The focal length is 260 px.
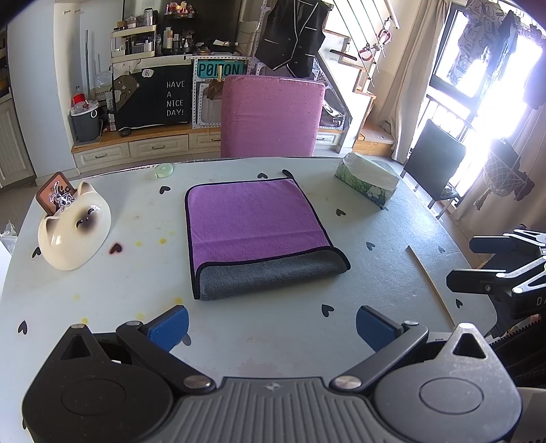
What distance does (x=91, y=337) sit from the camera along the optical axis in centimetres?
7.4

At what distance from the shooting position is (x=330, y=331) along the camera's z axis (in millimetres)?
420

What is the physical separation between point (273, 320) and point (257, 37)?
5.967ft

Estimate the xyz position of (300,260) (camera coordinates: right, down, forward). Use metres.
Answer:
(0.054, 0.023, 0.491)

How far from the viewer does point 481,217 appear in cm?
179.2

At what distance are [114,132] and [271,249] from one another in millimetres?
1917

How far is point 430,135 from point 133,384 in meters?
1.90

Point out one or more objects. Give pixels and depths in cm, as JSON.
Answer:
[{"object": "white table", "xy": [273, 327], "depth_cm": 40.9}, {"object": "small green disc", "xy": [163, 170], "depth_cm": 59.9}, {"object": "pink chair", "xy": [271, 116], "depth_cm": 163.4}, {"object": "wooden stick", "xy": [430, 283], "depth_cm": 52.9}, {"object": "white cat-shaped bowl", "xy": [73, 232], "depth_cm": 35.6}, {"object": "tissue box", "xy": [369, 184], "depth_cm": 65.1}]

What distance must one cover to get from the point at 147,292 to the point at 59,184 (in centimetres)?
28.4

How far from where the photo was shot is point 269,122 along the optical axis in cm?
166.4

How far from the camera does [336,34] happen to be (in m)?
1.38

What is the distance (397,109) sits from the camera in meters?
2.33

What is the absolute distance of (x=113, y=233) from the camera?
0.46 metres

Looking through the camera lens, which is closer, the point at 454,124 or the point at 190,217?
the point at 190,217

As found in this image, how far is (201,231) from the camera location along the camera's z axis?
50.5 centimetres

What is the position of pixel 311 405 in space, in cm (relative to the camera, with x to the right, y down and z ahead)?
(0.9, 3.7, 5.1)

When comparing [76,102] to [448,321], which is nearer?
[448,321]

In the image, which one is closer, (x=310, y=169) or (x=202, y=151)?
(x=310, y=169)
